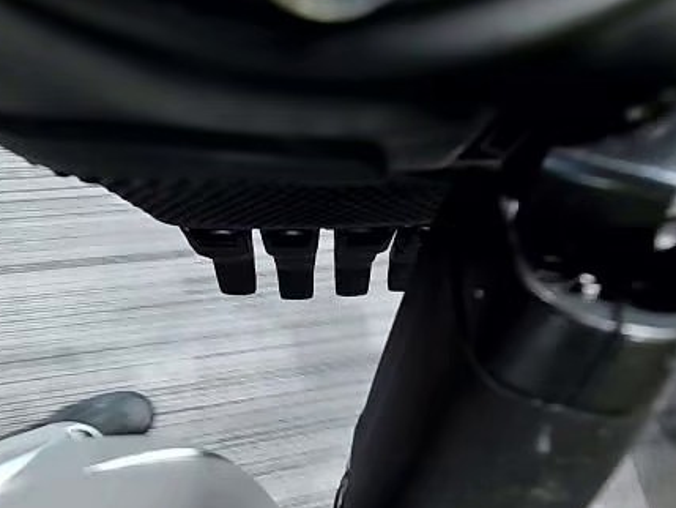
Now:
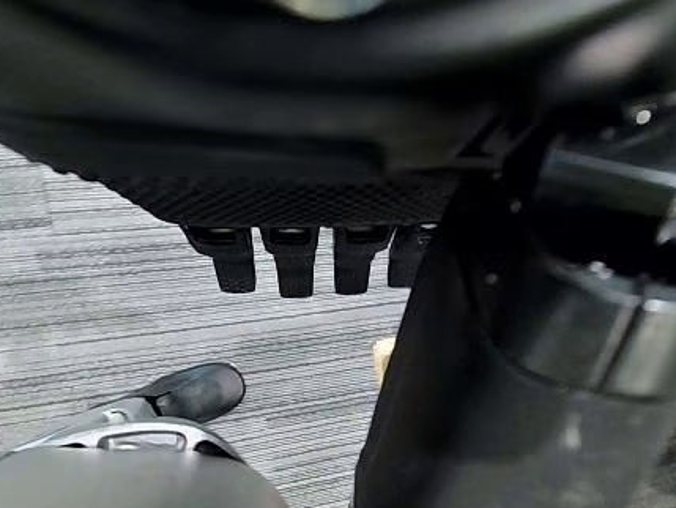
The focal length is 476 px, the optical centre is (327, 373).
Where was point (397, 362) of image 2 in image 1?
on the gripper
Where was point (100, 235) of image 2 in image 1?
hidden
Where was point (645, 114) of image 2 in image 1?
on the gripper
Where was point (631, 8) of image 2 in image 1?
on the gripper
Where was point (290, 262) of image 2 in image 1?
on the gripper
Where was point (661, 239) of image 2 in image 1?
on the gripper
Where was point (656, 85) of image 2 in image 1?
on the gripper
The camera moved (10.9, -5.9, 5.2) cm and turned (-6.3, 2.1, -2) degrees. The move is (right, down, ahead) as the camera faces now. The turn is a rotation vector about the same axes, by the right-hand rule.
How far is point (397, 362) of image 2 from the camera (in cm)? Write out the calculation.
In image 1: it moves with the camera, so can't triangulate
Estimated depth ~ 6.1 cm
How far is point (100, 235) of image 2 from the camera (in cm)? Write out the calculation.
In image 1: hidden, so can't triangulate
Estimated depth ~ 54.4 cm
